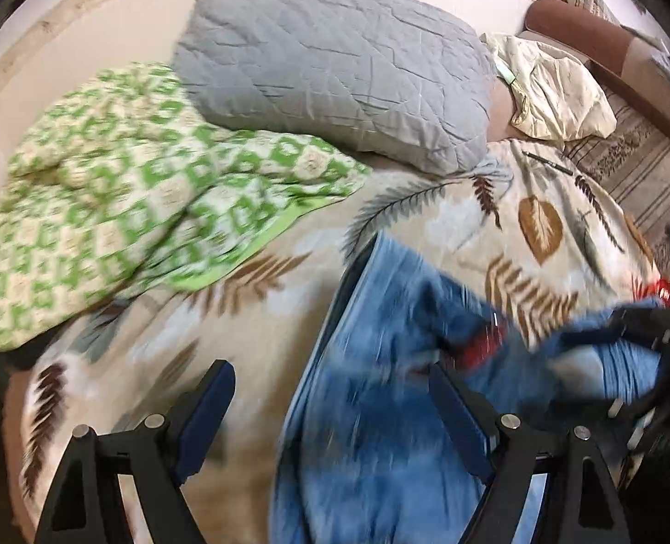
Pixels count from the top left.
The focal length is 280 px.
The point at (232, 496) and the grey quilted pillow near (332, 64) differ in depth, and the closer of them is the point at (232, 496).
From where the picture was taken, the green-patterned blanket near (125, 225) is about 240 mm away.
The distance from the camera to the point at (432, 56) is 340 mm.
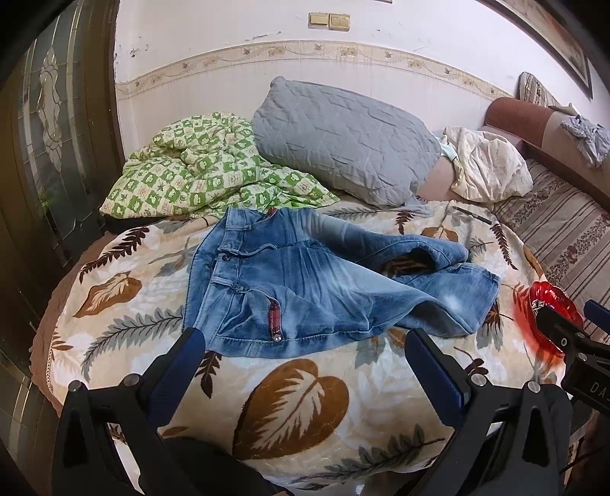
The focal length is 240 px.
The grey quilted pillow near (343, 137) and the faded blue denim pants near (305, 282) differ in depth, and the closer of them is the faded blue denim pants.
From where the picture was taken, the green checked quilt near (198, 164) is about 551 mm away.
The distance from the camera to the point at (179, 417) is 204 mm.
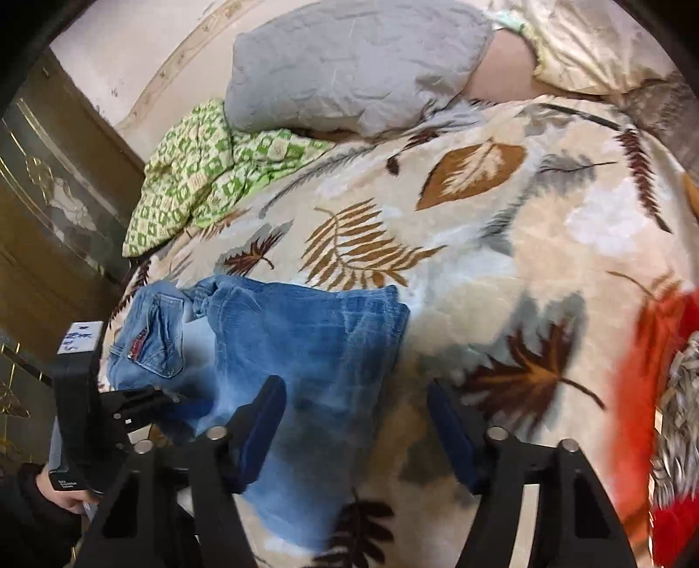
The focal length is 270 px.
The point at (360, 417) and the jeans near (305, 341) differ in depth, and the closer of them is the point at (360, 417).
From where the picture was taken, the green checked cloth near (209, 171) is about 462 mm away.
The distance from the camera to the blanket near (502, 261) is 152 mm.
